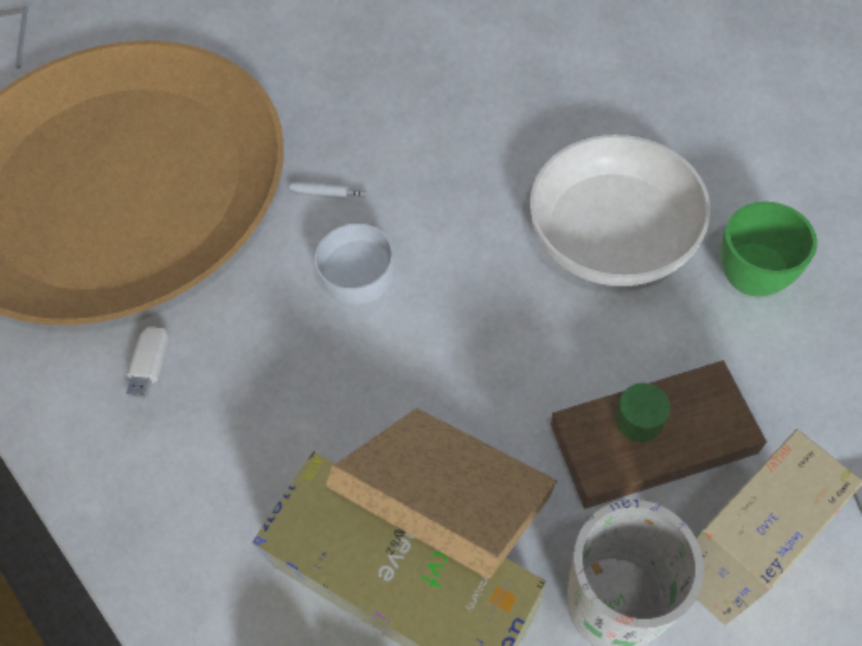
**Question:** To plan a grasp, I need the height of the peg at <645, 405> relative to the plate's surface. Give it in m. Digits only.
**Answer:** 0.021

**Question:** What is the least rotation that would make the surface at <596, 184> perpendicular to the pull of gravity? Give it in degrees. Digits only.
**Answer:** 2

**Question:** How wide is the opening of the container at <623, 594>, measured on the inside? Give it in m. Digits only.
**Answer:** 0.050

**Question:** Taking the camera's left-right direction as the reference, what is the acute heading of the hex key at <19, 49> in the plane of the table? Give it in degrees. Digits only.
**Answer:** 82

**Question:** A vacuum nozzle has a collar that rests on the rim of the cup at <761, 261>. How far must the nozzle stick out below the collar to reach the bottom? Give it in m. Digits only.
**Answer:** 0.034

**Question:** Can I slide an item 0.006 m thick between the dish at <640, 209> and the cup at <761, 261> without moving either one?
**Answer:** yes

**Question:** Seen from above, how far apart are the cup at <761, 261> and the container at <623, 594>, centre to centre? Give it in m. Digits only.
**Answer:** 0.233

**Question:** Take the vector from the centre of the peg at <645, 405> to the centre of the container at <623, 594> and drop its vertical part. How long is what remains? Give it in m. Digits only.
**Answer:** 0.099

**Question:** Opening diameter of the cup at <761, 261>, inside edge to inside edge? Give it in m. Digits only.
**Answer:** 0.048

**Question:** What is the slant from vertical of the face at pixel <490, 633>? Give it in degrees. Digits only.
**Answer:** 90

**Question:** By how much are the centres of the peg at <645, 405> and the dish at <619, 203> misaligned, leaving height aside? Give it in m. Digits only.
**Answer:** 0.148

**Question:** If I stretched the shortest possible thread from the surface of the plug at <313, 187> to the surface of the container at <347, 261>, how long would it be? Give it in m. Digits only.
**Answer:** 0.038

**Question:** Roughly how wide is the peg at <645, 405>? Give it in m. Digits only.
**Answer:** 0.027

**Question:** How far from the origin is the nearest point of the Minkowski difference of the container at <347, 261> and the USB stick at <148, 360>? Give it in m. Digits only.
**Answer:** 0.105

